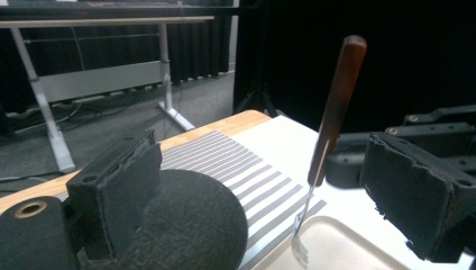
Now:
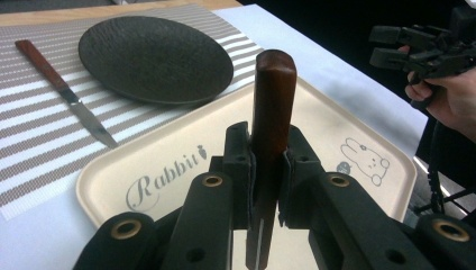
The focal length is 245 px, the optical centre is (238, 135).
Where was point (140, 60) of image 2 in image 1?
[138, 235]
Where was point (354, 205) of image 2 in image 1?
on the gripper
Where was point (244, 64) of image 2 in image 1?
[265, 210]
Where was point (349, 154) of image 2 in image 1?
out of view
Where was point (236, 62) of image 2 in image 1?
[255, 208]
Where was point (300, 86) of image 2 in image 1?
[341, 232]
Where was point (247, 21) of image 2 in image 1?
[271, 141]
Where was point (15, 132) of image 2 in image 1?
out of view
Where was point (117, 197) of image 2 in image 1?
out of view
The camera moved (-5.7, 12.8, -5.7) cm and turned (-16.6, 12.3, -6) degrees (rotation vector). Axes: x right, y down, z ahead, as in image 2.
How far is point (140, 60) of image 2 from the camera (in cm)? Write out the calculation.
In image 1: (138, 235)
Lens distortion: small
Corrected for the turn = (138, 235) rotated by (16.6, -12.3, 6) degrees = (72, 152)
Disparity in y = 152 - 60 = 92 px
Pixels from centre = 152 - 135 = 17 px
Depth = (focal length · move down - pixels from centre · move ahead) / disparity = (245 · 12.8 - 17 · (-5.7)) / 92 = (3136 - (-96.9)) / 92 = 3232.9 / 92 = 35.1 cm
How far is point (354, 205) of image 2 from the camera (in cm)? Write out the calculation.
In image 1: it moves with the camera, so can't triangulate
Depth ≈ 6.1 cm
